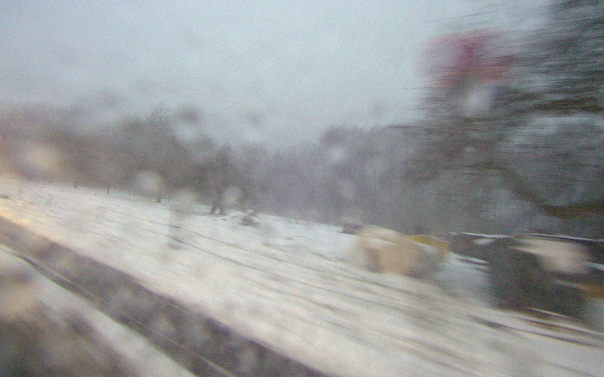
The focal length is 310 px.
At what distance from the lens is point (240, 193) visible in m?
26.9

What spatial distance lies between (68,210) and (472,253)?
17447 millimetres

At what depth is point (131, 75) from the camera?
1.02 metres

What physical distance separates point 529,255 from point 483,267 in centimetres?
1113

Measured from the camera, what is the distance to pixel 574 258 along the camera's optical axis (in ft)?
18.2

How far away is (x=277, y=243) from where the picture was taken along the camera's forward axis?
422 inches

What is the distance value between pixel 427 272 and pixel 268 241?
5.17m

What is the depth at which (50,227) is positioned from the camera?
6.14 m

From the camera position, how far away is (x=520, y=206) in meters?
9.85

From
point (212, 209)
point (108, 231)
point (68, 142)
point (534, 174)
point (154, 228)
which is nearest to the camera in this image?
point (534, 174)

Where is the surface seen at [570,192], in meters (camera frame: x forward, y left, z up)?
(7.04, -6.06, 0.10)

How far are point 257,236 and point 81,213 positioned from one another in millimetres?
5559

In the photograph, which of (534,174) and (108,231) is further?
(108,231)

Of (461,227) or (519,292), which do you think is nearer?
(461,227)

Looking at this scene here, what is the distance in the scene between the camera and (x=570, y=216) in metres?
7.00

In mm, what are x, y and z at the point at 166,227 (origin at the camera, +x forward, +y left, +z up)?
(9140, 4031, -878)

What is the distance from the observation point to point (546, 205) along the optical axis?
725cm

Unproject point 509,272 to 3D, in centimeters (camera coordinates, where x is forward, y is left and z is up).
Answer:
(595, -396, -140)

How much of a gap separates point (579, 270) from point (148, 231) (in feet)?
28.2

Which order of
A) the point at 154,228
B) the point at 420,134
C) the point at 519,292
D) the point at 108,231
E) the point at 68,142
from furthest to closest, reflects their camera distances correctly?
the point at 68,142, the point at 154,228, the point at 420,134, the point at 108,231, the point at 519,292

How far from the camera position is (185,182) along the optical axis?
75.1 ft

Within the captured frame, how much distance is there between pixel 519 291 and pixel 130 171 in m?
28.1
